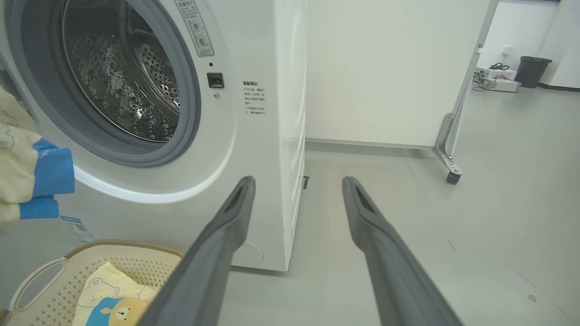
Query: depth from camera for point (310, 174)
Result: 92.6 cm.
Query: How far from point (59, 302) is point (451, 198)?
Result: 112.0 cm.
Query: Distance from point (292, 250) to point (265, 294)?
Result: 13.7 cm.
Query: Distance of point (59, 302) from the lens?
Result: 40.1 cm.
Query: How far is point (110, 146) from me, looking through this camera?
Result: 42.7 cm.
